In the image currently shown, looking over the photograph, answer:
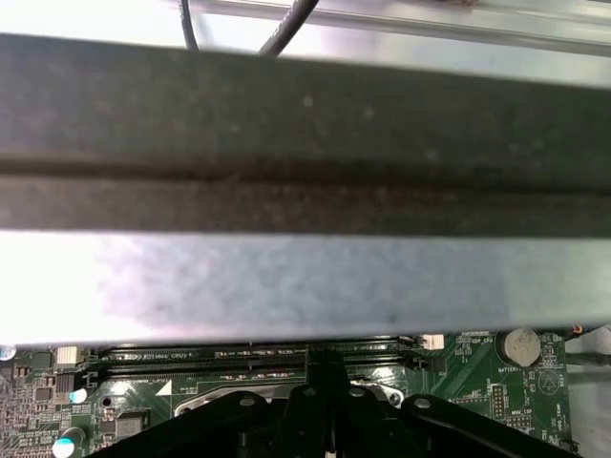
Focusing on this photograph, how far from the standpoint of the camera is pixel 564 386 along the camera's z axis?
195mm

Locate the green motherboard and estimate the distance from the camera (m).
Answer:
[477, 383], 0.187 m

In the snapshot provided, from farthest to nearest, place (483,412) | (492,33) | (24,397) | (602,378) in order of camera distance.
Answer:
(492,33), (602,378), (483,412), (24,397)

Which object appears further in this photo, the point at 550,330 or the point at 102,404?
the point at 550,330

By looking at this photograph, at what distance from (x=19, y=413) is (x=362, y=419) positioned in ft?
0.476

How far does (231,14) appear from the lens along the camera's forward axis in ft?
0.697

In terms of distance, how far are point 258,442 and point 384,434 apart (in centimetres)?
3.6

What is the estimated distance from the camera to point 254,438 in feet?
0.329

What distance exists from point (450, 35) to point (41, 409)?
0.295 m

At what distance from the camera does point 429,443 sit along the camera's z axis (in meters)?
0.100

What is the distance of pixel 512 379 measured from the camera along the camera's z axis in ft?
0.624

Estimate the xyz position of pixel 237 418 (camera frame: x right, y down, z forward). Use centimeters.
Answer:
(-1.7, 4.7, 9.7)

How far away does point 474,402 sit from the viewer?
0.608 ft

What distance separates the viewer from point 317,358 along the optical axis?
0.153 metres

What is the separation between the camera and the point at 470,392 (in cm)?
18.6

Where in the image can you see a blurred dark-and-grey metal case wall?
(305,191)

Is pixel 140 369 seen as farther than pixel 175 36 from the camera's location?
No

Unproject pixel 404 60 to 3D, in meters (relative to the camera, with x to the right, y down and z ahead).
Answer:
(0.062, -0.109, 0.233)
